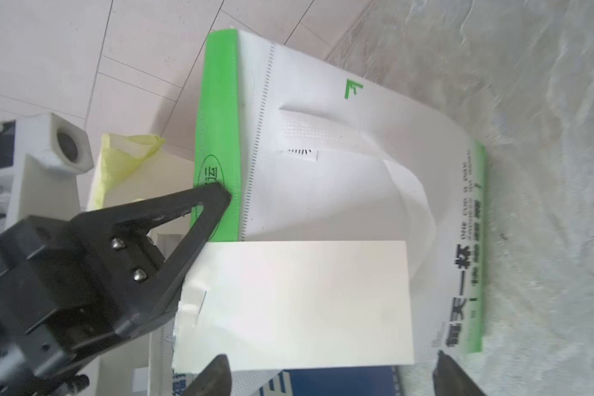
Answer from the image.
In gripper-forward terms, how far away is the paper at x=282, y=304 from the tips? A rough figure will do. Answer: approx. 7 centimeters
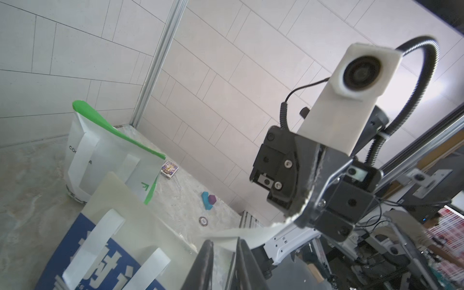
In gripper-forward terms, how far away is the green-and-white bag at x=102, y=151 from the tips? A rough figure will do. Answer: approx. 24 centimeters
